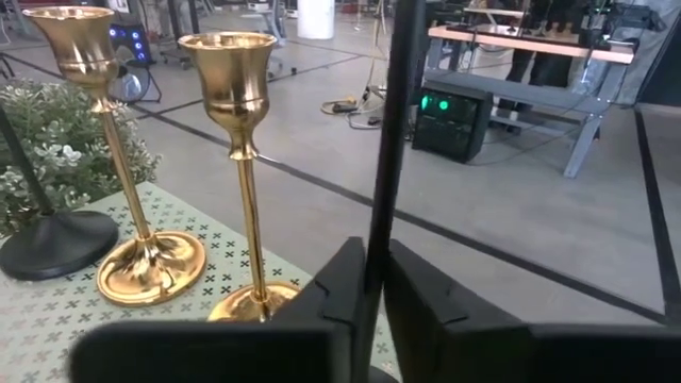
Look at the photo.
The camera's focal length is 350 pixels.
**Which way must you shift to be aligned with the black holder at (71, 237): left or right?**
left

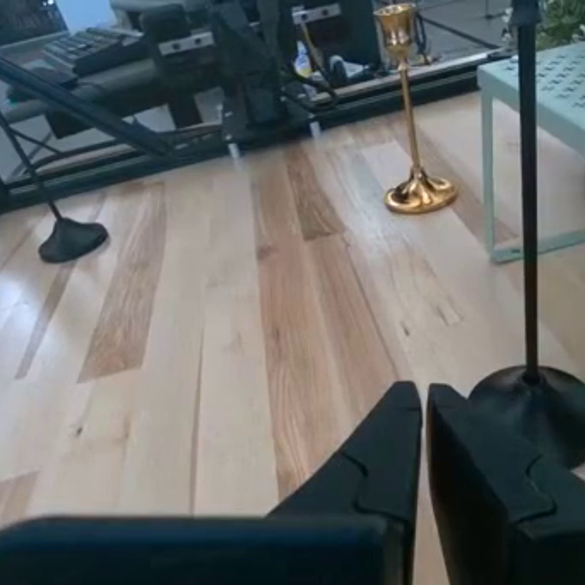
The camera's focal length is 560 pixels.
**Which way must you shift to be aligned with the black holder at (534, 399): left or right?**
right

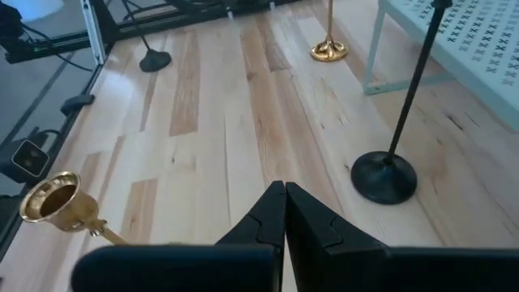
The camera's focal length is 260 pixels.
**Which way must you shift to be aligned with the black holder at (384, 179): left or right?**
right

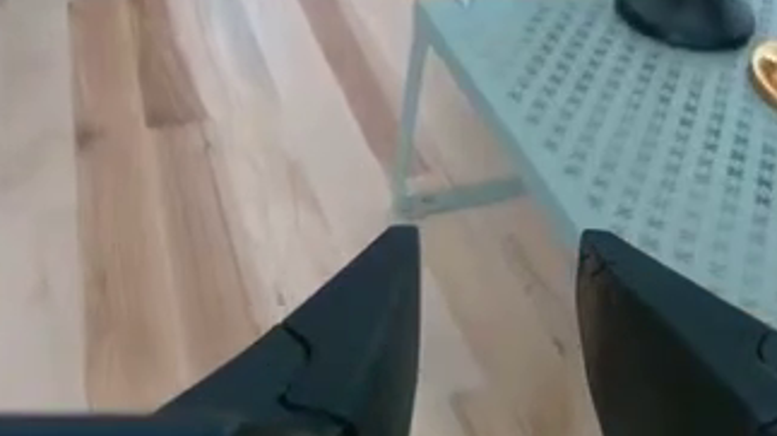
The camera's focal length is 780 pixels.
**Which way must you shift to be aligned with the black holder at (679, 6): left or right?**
right

